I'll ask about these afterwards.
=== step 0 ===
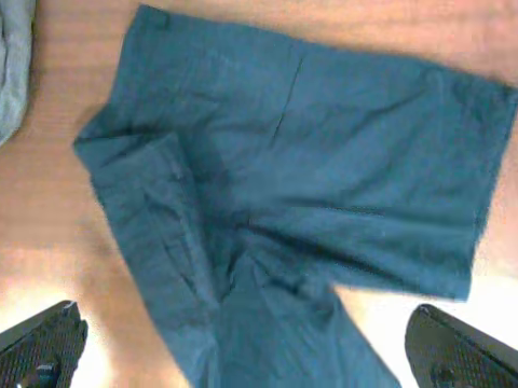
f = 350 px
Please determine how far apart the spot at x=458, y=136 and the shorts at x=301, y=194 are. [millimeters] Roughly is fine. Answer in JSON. {"estimate_mm": 198}
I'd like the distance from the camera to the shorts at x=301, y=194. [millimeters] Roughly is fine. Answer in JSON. {"estimate_mm": 450}
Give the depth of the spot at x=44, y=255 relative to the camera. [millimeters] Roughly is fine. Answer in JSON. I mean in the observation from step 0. {"estimate_mm": 502}
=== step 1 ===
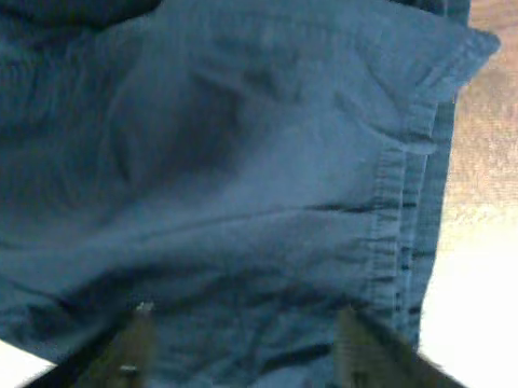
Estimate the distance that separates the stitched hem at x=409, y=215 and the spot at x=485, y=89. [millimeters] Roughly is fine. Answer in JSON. {"estimate_mm": 78}
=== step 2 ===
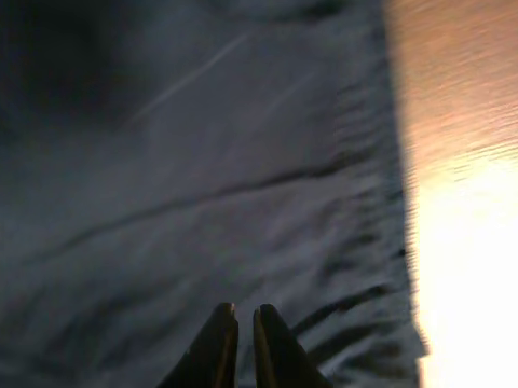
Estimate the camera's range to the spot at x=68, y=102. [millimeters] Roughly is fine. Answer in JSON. {"estimate_mm": 173}
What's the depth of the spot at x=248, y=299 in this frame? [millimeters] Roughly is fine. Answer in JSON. {"estimate_mm": 213}
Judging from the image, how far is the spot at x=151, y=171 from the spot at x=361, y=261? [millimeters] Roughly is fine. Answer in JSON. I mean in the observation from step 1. {"estimate_mm": 143}
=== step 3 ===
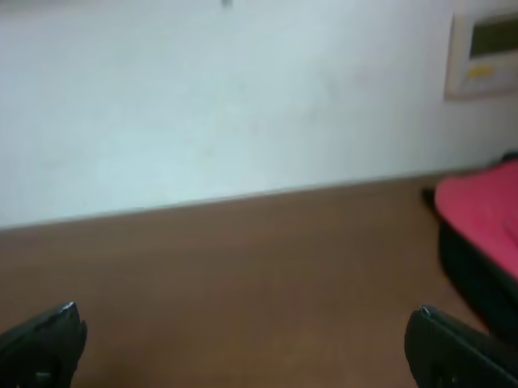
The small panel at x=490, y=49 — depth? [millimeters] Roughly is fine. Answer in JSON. {"estimate_mm": 565}
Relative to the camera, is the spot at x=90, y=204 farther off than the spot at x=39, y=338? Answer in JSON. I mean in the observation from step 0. {"estimate": true}
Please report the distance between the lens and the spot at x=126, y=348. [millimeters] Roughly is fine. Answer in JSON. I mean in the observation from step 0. {"estimate_mm": 471}
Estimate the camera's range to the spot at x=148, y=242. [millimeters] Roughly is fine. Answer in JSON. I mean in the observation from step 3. {"estimate_mm": 572}
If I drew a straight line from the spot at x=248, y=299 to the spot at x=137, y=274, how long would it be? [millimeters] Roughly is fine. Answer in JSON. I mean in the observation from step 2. {"estimate_mm": 70}
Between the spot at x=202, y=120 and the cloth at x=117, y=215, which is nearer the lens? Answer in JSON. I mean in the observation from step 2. {"estimate": "spot at x=202, y=120"}
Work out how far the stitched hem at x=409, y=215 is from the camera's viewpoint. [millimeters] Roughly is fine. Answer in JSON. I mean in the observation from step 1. {"estimate_mm": 202}
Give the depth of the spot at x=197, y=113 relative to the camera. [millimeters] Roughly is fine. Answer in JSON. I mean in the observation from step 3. {"estimate_mm": 601}
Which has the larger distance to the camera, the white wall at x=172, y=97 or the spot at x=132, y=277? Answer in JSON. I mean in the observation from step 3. {"estimate": "white wall at x=172, y=97"}
